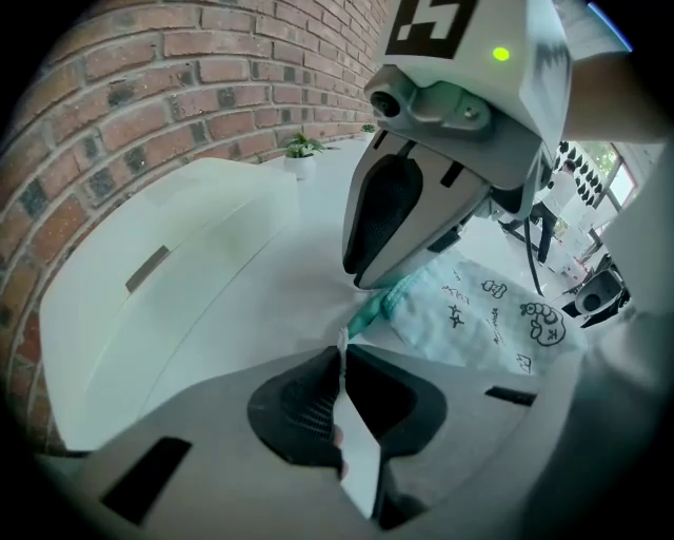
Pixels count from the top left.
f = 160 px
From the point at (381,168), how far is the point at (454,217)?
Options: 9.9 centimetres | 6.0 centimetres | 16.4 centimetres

6.0 centimetres

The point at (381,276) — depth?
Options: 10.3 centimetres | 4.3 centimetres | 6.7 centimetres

10.3 centimetres

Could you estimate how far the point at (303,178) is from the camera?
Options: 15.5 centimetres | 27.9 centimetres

27.9 centimetres

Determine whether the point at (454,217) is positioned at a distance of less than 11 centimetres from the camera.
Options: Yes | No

Yes

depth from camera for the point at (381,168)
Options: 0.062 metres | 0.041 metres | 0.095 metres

0.095 metres

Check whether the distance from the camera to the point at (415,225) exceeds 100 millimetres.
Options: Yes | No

No

